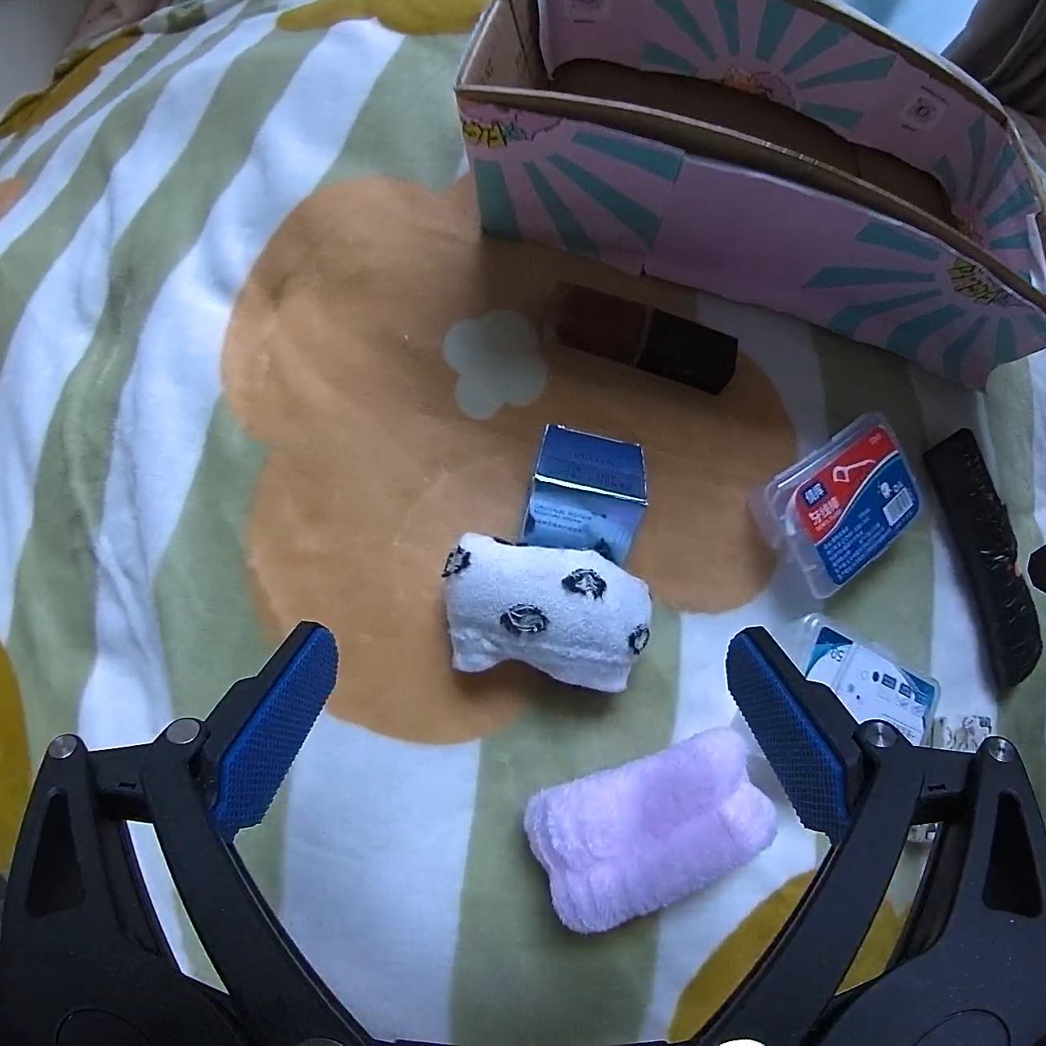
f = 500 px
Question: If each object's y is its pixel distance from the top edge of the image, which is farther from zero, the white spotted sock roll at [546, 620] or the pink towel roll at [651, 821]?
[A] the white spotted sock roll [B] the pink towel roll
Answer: [B] the pink towel roll

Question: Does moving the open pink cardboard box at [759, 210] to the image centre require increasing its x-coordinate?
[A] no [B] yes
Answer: [A] no

